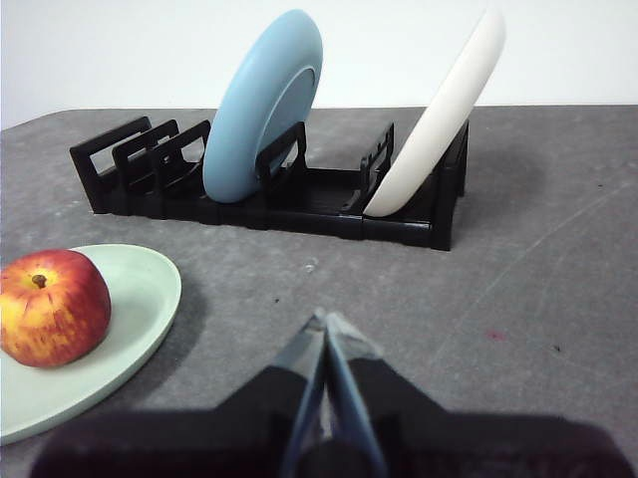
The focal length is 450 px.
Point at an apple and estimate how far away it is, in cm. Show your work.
Position in the image: (54, 296)
Edges: (55, 249), (55, 365)
Apparent size = 365 - 249 = 116 px
True size ≈ 7.7 cm
Depth = focal length · true size / apparent size = 450 · 7.7 / 116 = 29.9 cm
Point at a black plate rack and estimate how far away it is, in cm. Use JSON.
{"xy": [114, 193], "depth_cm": 49.9}
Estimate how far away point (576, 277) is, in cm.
33.5
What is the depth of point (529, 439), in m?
0.055
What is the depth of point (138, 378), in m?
0.296
